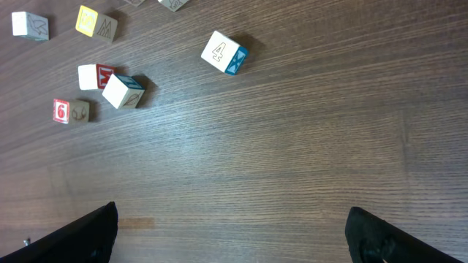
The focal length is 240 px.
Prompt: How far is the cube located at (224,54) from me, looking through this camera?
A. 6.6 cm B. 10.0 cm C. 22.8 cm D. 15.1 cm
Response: C

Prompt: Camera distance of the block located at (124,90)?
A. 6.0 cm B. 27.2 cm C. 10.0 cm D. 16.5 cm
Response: B

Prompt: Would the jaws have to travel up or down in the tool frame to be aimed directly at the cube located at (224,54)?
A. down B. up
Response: B

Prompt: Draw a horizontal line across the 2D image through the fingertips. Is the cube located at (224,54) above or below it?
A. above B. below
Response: A

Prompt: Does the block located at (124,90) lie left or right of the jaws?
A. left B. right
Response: A

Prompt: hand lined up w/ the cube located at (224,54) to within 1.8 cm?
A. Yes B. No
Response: B

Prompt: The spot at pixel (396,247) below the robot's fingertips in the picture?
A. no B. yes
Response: B

